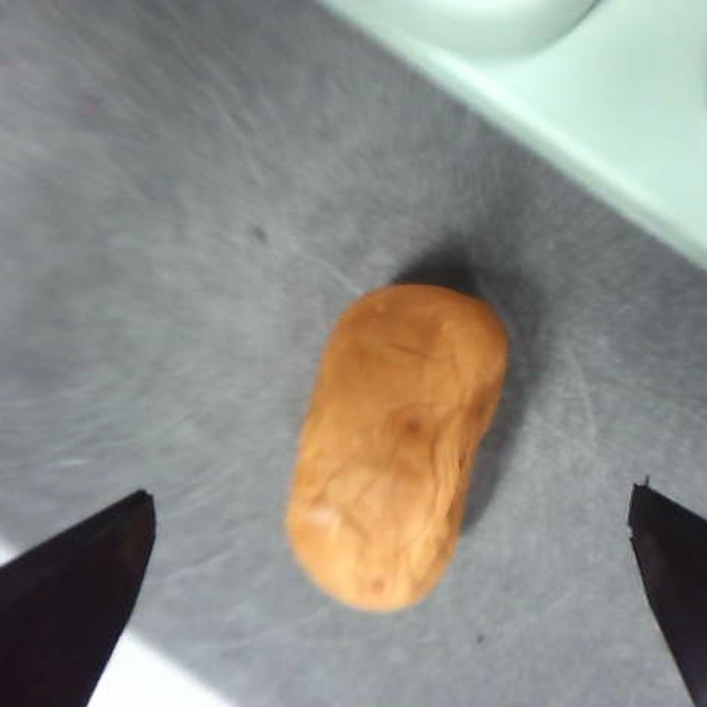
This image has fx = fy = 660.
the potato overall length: 86 mm
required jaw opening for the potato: 45 mm
